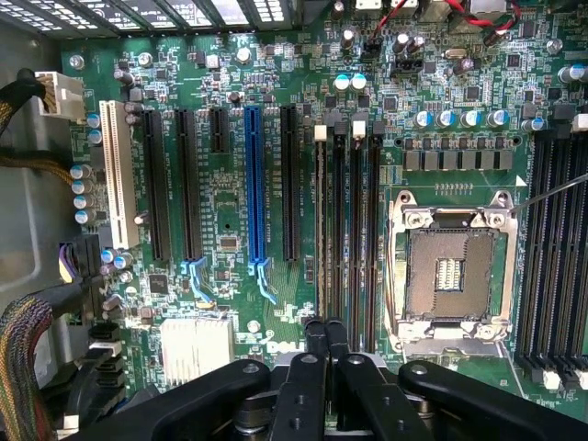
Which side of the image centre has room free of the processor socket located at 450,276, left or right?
left
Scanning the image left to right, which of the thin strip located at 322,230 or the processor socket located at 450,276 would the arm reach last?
the processor socket
